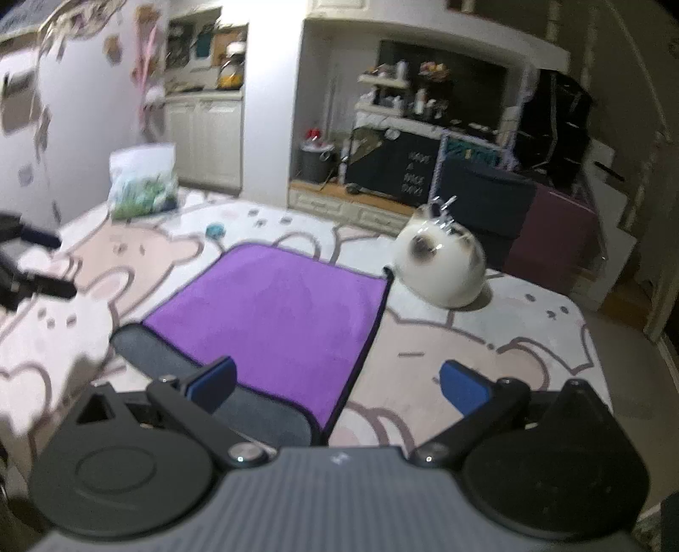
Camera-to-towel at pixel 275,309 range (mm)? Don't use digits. four hundred thirty-eight millimetres
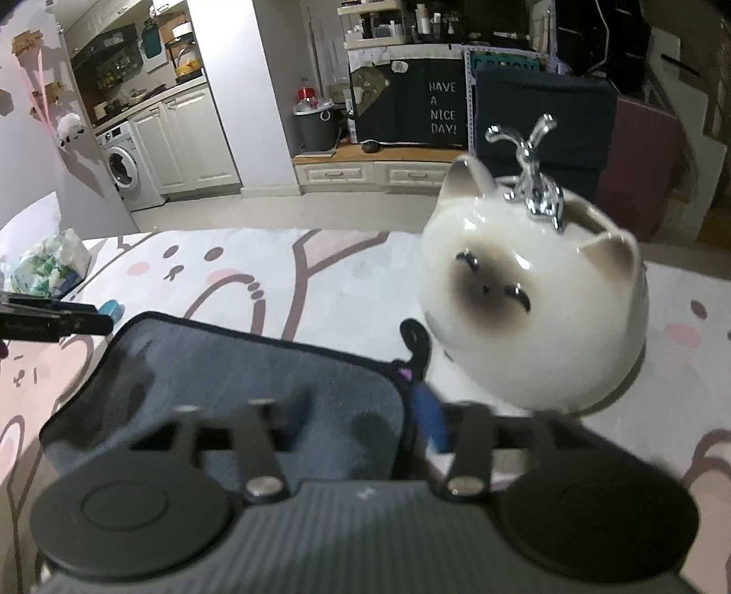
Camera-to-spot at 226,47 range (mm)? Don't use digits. one thousand three hundred fifty-three millimetres
